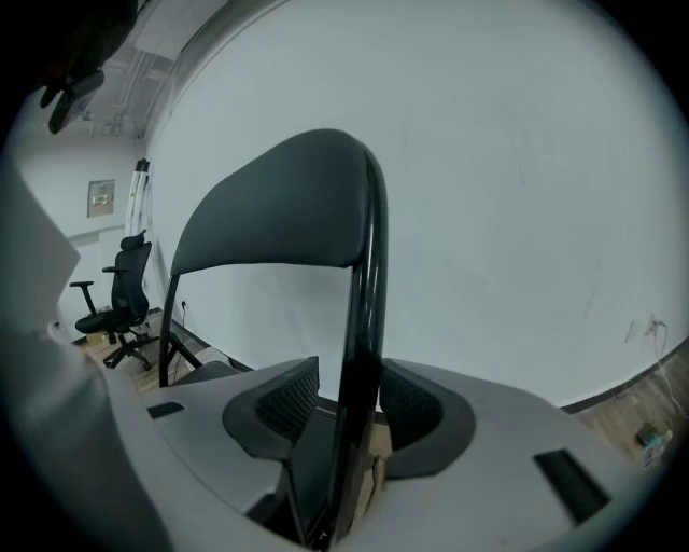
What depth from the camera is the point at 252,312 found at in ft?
1.769

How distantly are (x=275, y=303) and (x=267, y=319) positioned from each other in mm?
88

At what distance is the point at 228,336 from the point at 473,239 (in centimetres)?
99.3

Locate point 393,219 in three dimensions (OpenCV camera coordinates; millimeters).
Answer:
(96, -114, 310)

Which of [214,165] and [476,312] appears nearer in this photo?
[476,312]

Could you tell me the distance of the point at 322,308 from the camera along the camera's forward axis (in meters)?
0.427

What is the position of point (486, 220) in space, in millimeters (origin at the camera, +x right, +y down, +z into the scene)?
(267, -106, 245)

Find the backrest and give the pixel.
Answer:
(280, 209)

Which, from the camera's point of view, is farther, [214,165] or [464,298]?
[214,165]

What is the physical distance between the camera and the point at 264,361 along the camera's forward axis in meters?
0.625

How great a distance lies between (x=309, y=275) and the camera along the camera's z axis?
41.2cm

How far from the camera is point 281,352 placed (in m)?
0.551

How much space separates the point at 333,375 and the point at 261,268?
0.416m

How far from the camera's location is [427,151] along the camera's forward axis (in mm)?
246

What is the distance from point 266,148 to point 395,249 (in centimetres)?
44.2

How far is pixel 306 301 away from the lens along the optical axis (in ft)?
1.443

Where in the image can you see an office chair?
[120, 295]

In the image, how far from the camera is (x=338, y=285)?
0.389 m
